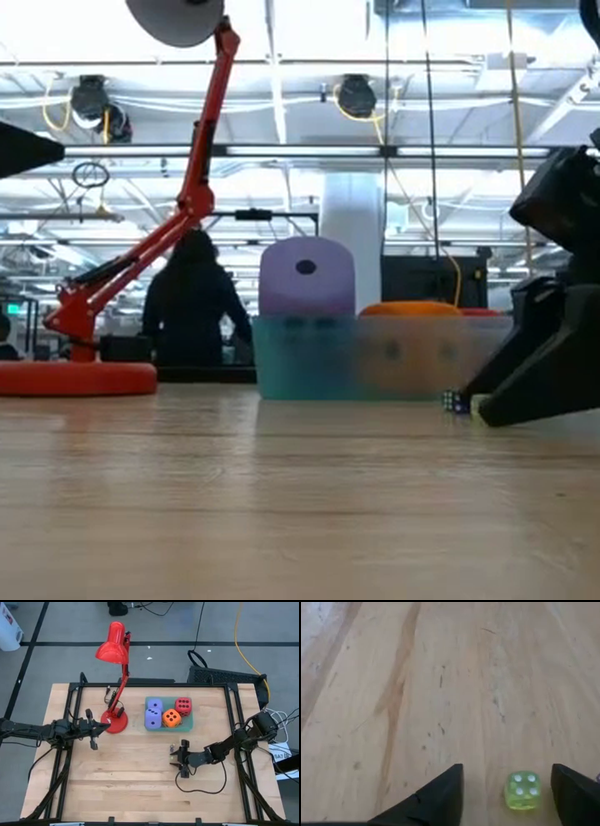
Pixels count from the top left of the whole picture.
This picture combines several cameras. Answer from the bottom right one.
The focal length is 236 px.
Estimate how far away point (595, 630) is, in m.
0.194
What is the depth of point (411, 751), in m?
0.116
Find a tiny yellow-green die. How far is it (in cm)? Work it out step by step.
Position in the image: (522, 791)
Edge pixels: (522, 771), (522, 810)
Apparent size = 810 - 771 = 39 px
Physical size ≈ 1.7 cm
Distance from the camera = focal length × physical size / apparent size = 236 × 1.7 / 39 = 10.3 cm
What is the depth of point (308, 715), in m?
0.123
